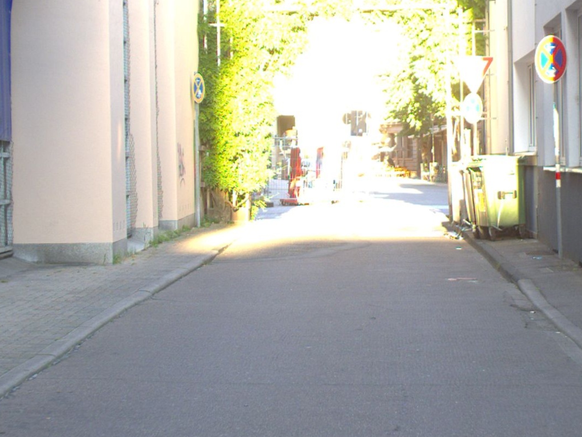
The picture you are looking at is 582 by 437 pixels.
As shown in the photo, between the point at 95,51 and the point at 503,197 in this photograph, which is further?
the point at 503,197

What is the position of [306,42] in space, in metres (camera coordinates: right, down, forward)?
(0.33, -3.81, 40.88)

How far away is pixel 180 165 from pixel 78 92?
9.68m

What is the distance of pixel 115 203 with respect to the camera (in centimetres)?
2498

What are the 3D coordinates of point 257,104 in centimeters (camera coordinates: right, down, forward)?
(-71, -242, 4024)

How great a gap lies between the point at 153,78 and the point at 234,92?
33.7ft

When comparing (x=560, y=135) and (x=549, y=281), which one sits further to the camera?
(x=560, y=135)

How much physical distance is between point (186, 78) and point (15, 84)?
11238 mm

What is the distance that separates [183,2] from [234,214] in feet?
22.8

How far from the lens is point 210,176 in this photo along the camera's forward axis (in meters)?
38.2

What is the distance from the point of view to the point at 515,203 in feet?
97.5

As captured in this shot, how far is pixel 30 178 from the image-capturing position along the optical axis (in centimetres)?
2497

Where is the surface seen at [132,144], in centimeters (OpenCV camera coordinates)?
(-214, -100, 2550)

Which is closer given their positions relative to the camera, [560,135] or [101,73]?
[101,73]

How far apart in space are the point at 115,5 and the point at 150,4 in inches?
204

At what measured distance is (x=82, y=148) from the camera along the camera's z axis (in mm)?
24948

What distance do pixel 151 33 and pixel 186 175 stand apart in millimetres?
4998

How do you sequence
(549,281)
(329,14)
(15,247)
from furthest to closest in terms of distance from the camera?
1. (329,14)
2. (15,247)
3. (549,281)

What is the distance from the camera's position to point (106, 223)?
24960mm

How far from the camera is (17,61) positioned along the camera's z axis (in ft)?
79.0

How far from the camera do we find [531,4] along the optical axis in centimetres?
3309

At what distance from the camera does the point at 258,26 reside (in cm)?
4036

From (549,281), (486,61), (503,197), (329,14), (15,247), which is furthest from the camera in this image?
(329,14)
